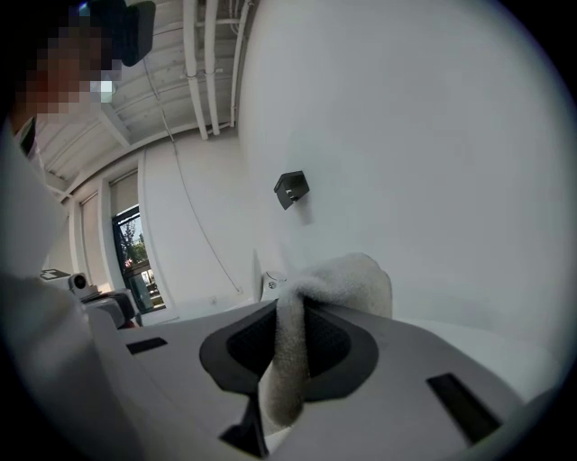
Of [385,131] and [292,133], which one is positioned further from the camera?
[292,133]

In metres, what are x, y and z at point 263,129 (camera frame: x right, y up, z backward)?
(-0.201, 0.816, -0.912)

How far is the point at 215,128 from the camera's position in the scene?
5.193 ft

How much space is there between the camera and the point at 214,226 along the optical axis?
5.401 feet

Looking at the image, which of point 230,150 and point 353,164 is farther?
point 230,150

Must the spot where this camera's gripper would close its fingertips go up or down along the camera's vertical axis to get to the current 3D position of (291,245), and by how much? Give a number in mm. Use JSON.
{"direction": "down", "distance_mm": 55}

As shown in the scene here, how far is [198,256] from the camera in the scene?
1545 millimetres

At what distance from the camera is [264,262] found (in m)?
1.771

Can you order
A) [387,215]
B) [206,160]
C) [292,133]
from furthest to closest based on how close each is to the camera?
[206,160] > [292,133] > [387,215]

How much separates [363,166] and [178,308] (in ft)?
7.539

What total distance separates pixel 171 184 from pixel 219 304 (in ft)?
5.916

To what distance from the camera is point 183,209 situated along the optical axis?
1549mm

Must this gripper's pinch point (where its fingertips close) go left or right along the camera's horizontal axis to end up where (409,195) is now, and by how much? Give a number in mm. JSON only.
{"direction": "right", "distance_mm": 308}

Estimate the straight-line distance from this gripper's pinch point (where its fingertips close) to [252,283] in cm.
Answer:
84.5

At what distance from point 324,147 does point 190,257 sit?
1.860 m

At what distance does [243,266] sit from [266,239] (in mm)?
473

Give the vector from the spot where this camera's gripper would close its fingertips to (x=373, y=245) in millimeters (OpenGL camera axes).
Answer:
(295, 9, -314)

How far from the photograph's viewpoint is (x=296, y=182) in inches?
26.61

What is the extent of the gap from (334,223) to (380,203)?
0.789 feet

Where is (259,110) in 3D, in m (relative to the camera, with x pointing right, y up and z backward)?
(-0.244, 0.997, -0.873)

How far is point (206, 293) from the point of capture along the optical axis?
4.953 ft

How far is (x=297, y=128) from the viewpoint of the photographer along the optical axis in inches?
22.28

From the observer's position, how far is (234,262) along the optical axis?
1.666 metres

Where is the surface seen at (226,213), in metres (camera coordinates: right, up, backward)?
(-0.832, 0.250, -1.710)

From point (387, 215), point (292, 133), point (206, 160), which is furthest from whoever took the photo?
point (206, 160)

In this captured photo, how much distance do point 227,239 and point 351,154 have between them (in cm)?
167.0
